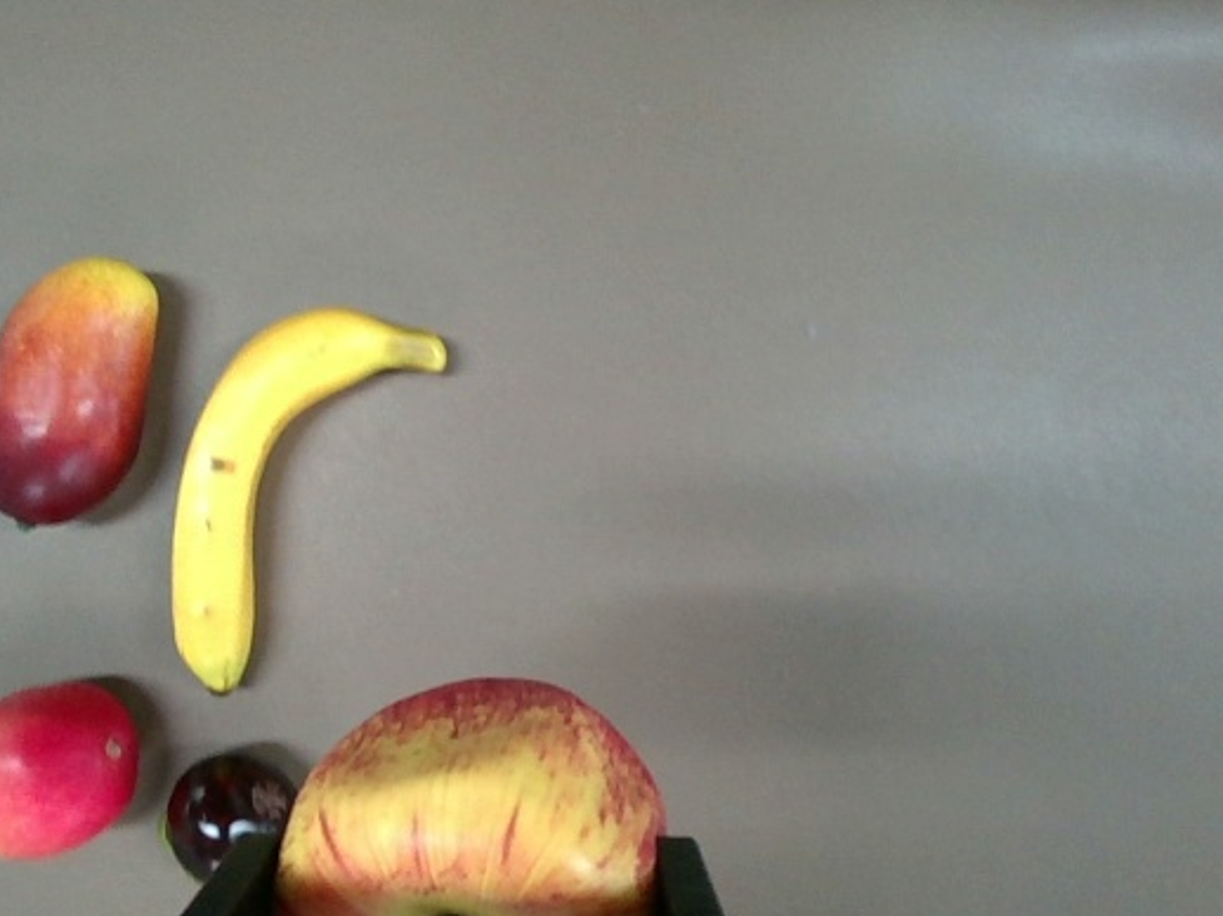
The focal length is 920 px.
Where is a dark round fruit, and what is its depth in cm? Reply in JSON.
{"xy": [225, 810], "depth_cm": 39.9}
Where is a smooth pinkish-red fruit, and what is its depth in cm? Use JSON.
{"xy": [36, 766], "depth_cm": 37.8}
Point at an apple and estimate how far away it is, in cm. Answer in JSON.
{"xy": [471, 895], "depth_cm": 13.1}
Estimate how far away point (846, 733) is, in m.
0.445
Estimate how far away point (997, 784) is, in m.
0.447
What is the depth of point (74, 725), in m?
0.392
